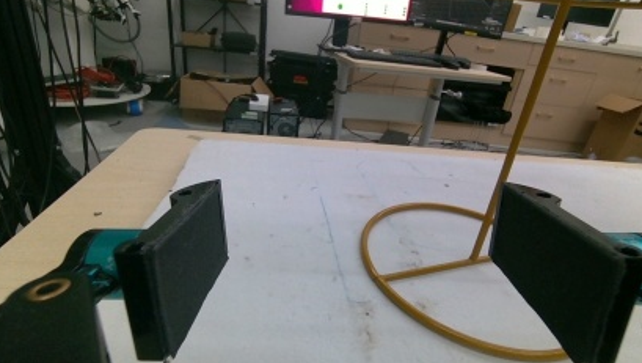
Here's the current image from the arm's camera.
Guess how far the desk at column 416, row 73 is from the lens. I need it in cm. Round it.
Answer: Maybe 151 centimeters.
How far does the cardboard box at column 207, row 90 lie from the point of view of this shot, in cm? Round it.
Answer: Somewhere near 254 centimeters.
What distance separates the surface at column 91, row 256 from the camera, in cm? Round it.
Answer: Depth: 7 centimeters.
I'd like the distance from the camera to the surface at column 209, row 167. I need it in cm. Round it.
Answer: The depth is 36 centimeters.
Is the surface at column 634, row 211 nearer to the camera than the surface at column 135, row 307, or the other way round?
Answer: The surface at column 135, row 307, by the look of it.
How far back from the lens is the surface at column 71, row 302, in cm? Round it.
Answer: The surface at column 71, row 302 sits about 5 centimeters away.
